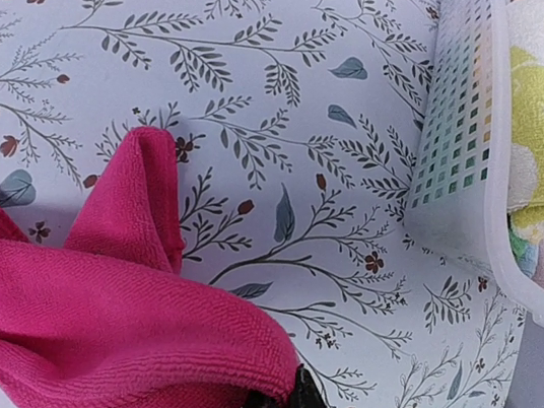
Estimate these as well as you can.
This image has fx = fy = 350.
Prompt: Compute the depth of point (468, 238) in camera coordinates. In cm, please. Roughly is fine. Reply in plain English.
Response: It's about 15 cm away.

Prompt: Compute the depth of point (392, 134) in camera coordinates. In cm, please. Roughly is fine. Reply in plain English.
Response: It's about 23 cm away.

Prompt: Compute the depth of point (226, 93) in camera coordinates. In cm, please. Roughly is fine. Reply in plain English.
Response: It's about 19 cm away.

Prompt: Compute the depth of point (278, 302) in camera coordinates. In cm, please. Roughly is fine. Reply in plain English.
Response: It's about 19 cm away.

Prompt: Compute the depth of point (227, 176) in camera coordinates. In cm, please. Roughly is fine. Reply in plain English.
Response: It's about 19 cm away.

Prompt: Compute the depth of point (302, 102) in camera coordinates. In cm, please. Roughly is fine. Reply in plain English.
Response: It's about 21 cm away.

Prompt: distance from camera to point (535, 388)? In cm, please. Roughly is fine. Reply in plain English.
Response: About 27 cm.

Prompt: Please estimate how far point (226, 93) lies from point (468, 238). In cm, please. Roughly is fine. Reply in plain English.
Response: Best guess: 15 cm.

